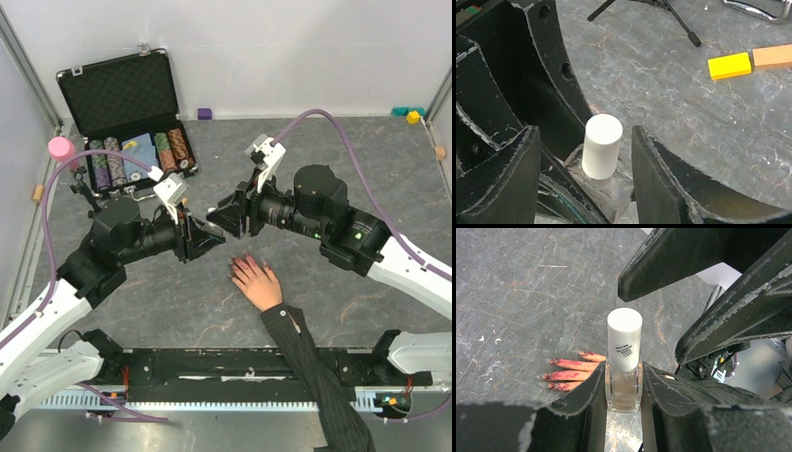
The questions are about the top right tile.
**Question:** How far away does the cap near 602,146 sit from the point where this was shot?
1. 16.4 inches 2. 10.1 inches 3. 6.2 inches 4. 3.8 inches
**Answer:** 3. 6.2 inches

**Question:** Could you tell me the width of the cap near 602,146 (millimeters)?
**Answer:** 15 millimeters.

